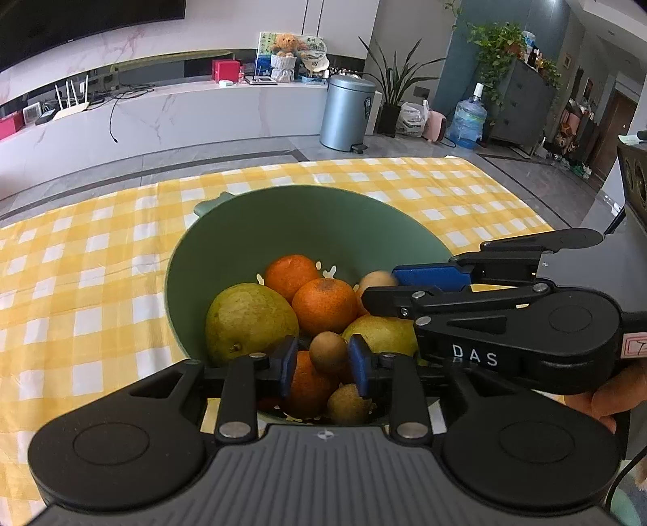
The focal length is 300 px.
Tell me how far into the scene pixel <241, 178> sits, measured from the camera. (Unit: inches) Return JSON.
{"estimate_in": 15.6}
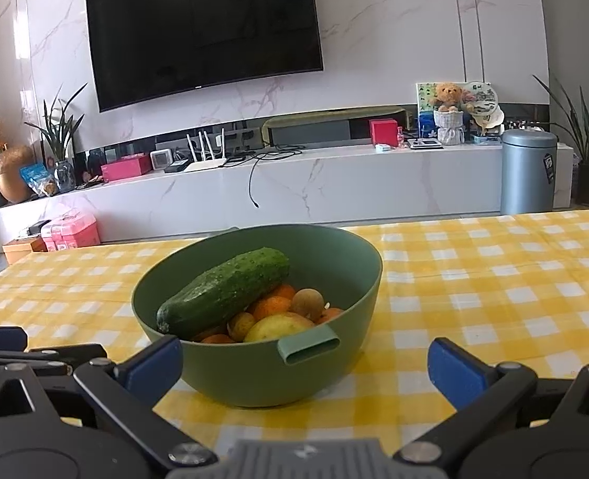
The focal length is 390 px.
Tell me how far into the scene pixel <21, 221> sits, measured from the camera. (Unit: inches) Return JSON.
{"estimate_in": 79.7}
